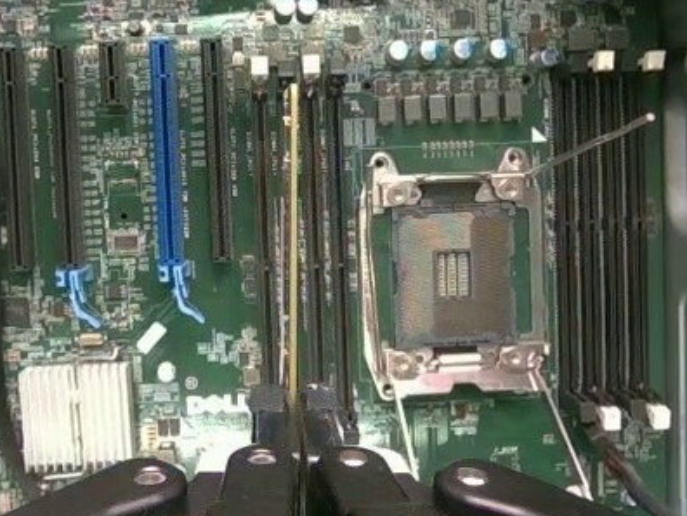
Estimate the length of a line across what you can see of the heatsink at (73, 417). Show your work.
True span ≈ 4.5 cm
Endpoints: (24, 422), (132, 412)
Span in the image = √((132 − 24)² + (422 − 412)²) = 108 px
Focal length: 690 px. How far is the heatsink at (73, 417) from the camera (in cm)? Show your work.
Depth = focal length × true span / span in the image = 690 × 4.5 / 108 = 28.8 cm
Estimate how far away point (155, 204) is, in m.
0.282
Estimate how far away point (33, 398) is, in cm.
27.8
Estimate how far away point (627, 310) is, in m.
0.286
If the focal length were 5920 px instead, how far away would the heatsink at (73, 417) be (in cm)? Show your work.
Depth = focal length × true span / span in the image = 5920 × 4.5 / 108 = 246.7 cm
